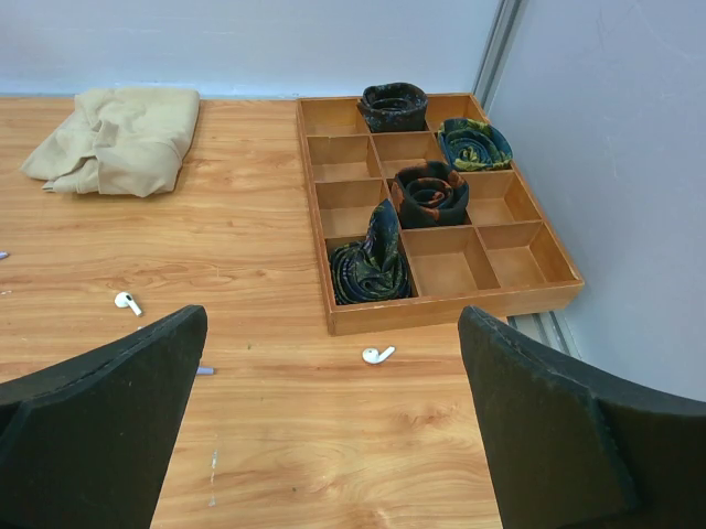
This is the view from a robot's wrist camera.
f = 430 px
camera-to-spot at pixel x=563, y=157 distance (cm) = 51.2
larger camera distance the spot at pixel x=345, y=57 or the spot at pixel x=432, y=184 = spot at pixel x=345, y=57
depth to the spot at pixel x=377, y=149 (cm) = 56.5
more distant of the spot at pixel x=453, y=141 / the spot at pixel x=265, y=325 = spot at pixel x=453, y=141
the spot at pixel x=68, y=161 depth estimate (cm) = 50.7
real distance the spot at pixel x=563, y=157 to the spot at pixel x=265, y=325 (cm) = 39.9
